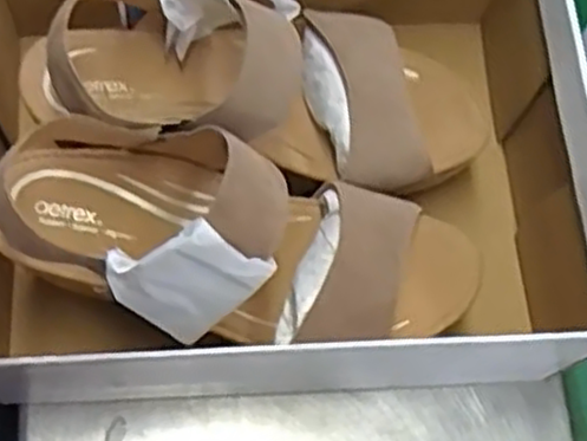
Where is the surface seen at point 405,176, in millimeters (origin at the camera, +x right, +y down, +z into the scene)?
(59, -23, 465)

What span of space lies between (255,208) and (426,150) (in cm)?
13.5

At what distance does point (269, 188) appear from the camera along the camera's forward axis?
0.37 m

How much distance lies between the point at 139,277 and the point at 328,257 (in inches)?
3.97

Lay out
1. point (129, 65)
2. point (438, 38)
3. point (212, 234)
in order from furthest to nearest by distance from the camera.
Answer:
1. point (438, 38)
2. point (129, 65)
3. point (212, 234)

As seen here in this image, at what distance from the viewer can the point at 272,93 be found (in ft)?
1.30

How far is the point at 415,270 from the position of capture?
0.45 metres

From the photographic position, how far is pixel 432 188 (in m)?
0.51

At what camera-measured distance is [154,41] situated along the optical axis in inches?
17.62

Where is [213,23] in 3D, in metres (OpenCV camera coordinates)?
(-0.043, -0.105, 0.458)

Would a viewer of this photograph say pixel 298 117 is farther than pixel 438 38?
No

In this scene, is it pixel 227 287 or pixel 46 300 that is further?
pixel 46 300

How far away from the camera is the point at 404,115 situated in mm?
454

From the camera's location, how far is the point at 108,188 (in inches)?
16.24

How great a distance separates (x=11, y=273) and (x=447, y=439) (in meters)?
0.25

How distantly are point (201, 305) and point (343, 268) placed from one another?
7.3cm

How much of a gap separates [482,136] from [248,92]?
15.2cm

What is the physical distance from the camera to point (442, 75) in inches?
19.20

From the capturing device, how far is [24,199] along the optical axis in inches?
15.77

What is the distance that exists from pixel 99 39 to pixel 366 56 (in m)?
0.14

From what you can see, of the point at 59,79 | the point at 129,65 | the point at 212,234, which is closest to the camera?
the point at 212,234

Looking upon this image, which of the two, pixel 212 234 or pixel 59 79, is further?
pixel 59 79

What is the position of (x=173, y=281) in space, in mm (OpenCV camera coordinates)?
(-52, 27, 367)
